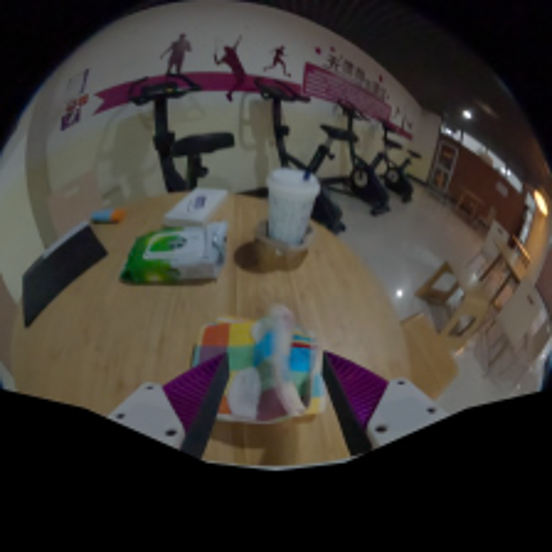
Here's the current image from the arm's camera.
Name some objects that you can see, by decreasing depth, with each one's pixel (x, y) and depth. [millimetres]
black exercise bike: [395, 176], 3186 mm
black exercise bike: [363, 181], 2552 mm
black exercise bike: [326, 210], 1778 mm
wooden chair: [427, 292], 1432 mm
wooden chair: [432, 368], 583 mm
orange and blue object: [102, 215], 454 mm
brown cup holder: [264, 255], 399 mm
green wet wipes pack: [190, 252], 338 mm
white plastic drink cup: [292, 195], 323 mm
colorful checkered cloth: [232, 336], 222 mm

